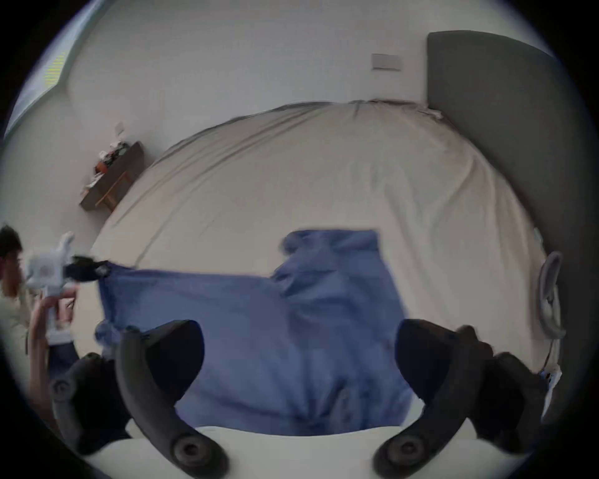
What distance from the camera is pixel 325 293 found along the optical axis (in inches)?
9.07

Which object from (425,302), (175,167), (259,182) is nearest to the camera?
(425,302)

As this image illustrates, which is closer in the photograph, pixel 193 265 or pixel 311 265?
pixel 311 265

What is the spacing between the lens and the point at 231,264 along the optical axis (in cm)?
30.4

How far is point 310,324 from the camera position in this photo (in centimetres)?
22.7

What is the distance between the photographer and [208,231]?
14.44 inches

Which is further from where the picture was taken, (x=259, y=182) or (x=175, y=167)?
(x=175, y=167)

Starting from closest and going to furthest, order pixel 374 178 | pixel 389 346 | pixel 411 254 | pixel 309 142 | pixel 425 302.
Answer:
pixel 389 346, pixel 425 302, pixel 411 254, pixel 374 178, pixel 309 142

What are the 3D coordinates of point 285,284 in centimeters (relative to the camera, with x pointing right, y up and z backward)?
(-2.1, -6.5, -25.3)

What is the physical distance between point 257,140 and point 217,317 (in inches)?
24.81

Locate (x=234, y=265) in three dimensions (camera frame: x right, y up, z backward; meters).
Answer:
(-0.115, -0.046, -0.301)

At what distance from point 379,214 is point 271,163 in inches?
13.24

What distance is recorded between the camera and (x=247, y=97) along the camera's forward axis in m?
0.83

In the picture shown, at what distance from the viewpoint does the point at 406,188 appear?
0.33m

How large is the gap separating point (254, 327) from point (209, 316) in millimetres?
86

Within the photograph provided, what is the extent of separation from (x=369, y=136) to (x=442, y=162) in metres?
0.24

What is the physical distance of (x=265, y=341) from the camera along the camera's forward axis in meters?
0.22

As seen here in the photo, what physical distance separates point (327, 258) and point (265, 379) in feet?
0.64

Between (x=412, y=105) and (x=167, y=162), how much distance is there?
147.3cm

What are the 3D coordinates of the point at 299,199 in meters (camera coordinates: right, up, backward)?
(-0.001, 0.084, -0.365)

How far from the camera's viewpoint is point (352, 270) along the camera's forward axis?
9.72 inches

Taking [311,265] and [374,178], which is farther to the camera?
[374,178]

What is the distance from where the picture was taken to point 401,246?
258 millimetres
